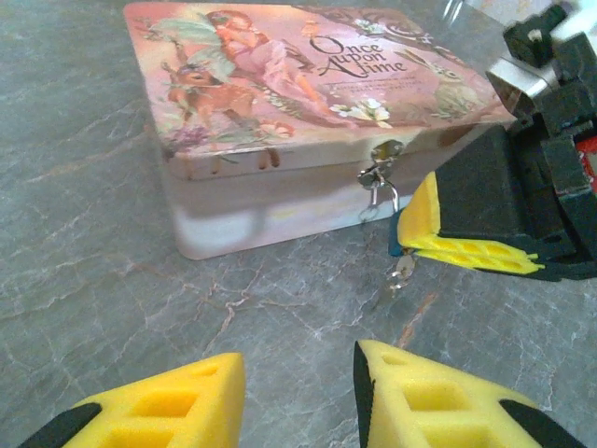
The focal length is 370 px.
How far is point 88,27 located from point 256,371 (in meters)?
0.41

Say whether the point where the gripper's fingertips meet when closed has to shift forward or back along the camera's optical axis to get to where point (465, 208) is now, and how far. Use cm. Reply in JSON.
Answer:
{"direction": "forward", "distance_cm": 6.6}

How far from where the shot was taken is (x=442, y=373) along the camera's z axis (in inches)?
2.87

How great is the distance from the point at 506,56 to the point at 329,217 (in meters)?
0.14

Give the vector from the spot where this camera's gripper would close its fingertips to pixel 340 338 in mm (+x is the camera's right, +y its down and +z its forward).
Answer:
(26, 32, 121)

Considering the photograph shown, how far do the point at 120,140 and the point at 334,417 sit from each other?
252mm

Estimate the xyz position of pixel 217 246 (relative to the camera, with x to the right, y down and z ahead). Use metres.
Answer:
(-0.048, 0.014, 0.230)

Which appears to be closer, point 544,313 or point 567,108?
point 567,108

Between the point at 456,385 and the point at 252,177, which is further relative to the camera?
the point at 252,177

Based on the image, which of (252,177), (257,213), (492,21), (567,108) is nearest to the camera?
(567,108)

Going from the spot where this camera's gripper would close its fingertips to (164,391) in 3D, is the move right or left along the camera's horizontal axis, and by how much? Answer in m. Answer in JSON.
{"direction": "left", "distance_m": 0.026}

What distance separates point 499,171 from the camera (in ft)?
0.51

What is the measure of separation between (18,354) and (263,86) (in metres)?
0.19

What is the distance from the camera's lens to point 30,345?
18.4cm

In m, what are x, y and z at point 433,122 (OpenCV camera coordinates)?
(0.085, -0.062, 0.223)

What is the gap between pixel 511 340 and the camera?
0.23 m

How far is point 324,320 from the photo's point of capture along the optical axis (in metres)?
0.22

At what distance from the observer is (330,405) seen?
18.9cm

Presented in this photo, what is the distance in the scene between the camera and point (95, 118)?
0.30 meters

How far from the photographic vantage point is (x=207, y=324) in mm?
206

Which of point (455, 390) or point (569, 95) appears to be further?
point (569, 95)

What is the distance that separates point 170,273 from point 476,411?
0.19m

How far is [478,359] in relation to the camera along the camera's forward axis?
220 mm

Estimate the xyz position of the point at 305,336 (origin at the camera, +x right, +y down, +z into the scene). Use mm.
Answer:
(7, 64, 211)

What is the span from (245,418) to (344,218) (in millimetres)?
142

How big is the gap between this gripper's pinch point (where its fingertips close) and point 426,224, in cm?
10.7

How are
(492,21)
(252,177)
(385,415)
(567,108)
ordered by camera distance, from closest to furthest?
(385,415) → (567,108) → (252,177) → (492,21)
